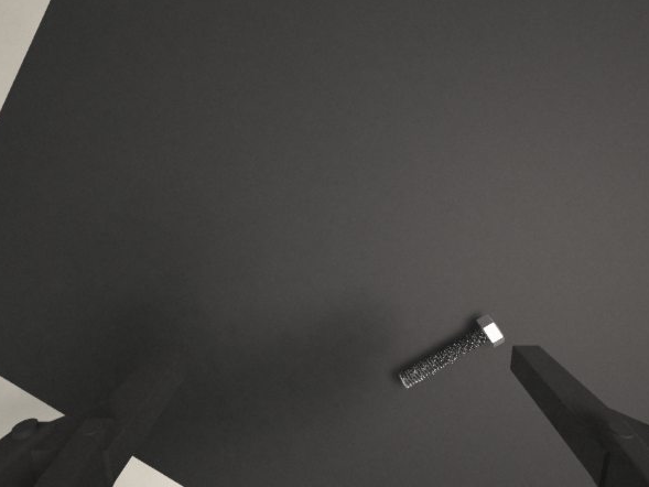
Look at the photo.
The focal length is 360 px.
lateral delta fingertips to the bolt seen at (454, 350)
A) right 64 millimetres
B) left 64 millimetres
A) right 64 millimetres
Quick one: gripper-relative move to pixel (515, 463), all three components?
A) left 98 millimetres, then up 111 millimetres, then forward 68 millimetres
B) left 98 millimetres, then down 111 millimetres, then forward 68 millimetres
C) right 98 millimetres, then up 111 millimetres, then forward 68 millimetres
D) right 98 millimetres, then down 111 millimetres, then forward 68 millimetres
D) right 98 millimetres, then down 111 millimetres, then forward 68 millimetres
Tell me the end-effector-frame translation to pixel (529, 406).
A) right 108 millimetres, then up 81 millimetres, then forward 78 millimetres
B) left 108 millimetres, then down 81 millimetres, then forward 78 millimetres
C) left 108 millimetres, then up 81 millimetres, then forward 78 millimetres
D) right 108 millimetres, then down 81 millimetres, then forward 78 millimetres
D) right 108 millimetres, then down 81 millimetres, then forward 78 millimetres
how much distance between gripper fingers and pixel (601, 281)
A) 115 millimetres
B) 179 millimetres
B) 179 millimetres
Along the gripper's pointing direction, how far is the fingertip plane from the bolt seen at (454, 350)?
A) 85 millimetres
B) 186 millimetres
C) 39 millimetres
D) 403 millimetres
A) 85 millimetres
